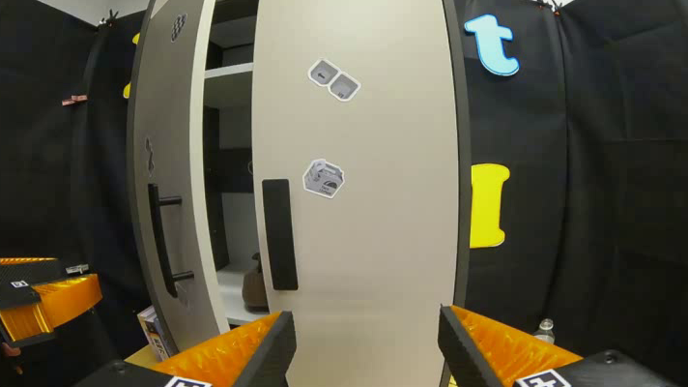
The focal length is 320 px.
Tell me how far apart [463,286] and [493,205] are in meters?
0.730

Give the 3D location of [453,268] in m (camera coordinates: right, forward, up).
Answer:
(0.148, 0.392, -0.118)

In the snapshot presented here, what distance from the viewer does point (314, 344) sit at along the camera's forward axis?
40.7 centimetres

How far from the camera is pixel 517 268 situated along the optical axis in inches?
41.01

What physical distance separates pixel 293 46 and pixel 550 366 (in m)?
0.407

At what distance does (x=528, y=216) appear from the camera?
1.016 m

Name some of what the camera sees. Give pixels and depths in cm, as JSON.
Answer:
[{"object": "dark shoe", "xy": [256, 287], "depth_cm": 49.6}, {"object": "small box", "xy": [151, 334], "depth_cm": 54.7}, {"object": "black handle", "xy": [277, 234], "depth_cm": 36.3}]

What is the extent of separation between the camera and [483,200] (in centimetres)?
101.8

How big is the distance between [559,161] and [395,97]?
98.9 centimetres

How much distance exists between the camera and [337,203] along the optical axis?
37.6cm

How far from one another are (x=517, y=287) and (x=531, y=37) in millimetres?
1158

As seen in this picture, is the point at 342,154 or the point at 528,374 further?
the point at 342,154

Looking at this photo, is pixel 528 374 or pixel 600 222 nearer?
pixel 528 374

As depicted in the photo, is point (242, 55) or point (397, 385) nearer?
point (397, 385)

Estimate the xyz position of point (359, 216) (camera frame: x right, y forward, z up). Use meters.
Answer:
(0.020, 0.380, -0.032)

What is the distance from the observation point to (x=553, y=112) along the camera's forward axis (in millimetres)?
958

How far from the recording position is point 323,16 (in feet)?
1.111

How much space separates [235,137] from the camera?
0.716 metres
